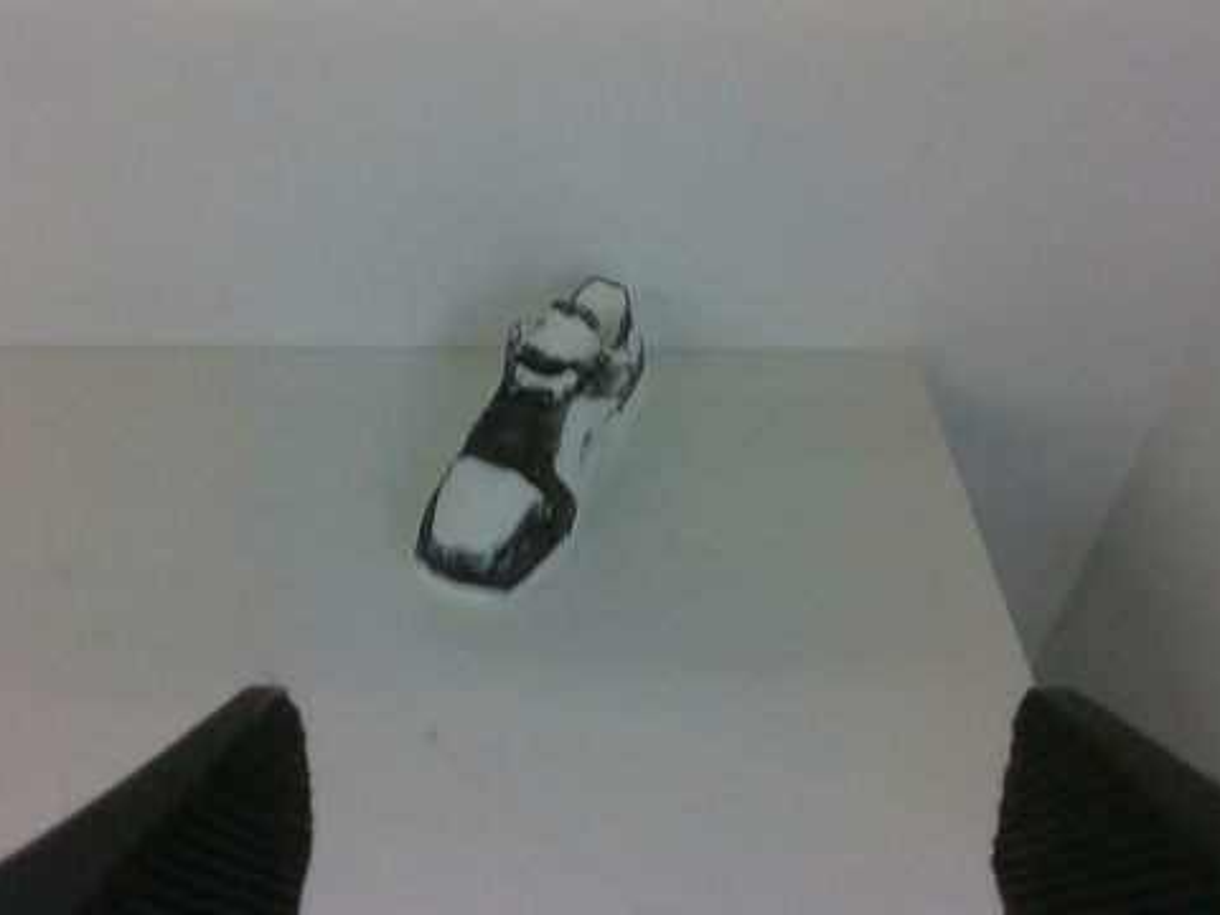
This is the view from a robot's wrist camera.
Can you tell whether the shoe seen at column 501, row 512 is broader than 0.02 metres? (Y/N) Y
